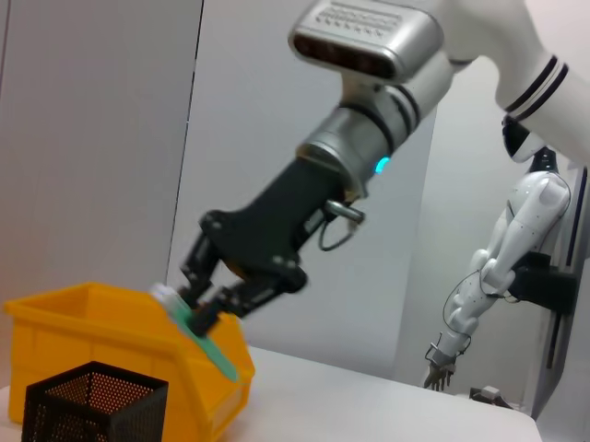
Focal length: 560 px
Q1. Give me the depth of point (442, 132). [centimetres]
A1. 249.1 centimetres, roughly.

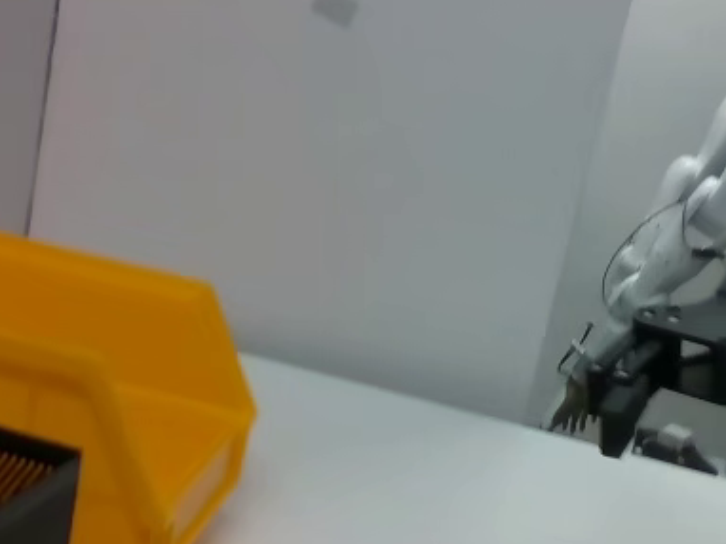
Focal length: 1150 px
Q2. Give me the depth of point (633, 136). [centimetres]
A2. 250.5 centimetres, roughly.

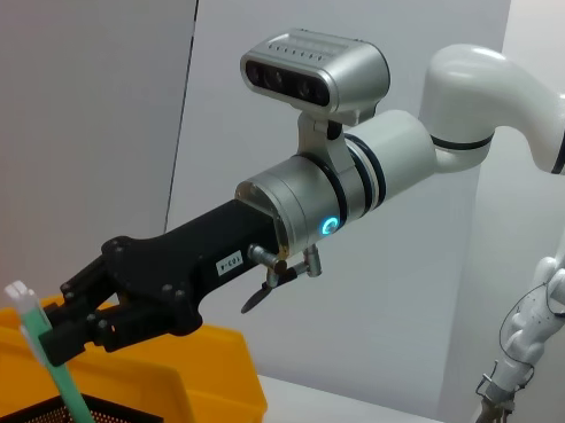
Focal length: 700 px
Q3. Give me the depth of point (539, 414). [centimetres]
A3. 255.9 centimetres, roughly.

